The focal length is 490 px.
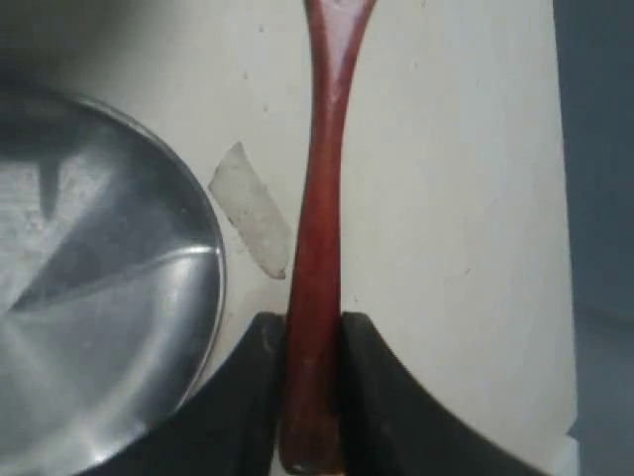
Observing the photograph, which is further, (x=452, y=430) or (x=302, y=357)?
(x=302, y=357)

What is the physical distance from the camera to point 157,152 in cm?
22.6

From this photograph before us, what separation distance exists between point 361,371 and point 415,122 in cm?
29.5

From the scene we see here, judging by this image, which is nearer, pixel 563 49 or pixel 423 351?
pixel 423 351

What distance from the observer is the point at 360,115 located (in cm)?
32.2

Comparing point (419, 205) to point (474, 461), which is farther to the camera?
point (419, 205)

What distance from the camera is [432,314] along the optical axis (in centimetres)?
43.0

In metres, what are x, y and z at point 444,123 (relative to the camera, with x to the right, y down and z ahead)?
(0.100, -0.073, 0.380)

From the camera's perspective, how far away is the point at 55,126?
20.4cm

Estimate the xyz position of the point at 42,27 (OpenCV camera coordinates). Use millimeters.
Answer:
(-111, -77, 200)

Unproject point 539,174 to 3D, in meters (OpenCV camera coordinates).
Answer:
(0.225, -0.043, 0.496)

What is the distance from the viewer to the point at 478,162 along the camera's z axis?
1.387 feet

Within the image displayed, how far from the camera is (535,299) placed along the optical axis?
1.831ft

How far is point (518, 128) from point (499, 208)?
0.075 metres

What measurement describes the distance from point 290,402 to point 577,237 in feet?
2.109

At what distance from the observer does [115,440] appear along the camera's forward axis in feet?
0.825

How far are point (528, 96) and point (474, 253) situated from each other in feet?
0.495

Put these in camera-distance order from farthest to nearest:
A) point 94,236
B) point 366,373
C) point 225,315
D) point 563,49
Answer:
point 563,49 → point 225,315 → point 94,236 → point 366,373

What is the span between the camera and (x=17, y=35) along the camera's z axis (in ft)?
0.642

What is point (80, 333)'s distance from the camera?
234 mm

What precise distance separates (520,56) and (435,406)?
41.8 cm

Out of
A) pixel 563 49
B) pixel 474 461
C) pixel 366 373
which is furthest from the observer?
pixel 563 49

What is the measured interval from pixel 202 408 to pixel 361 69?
27.3cm
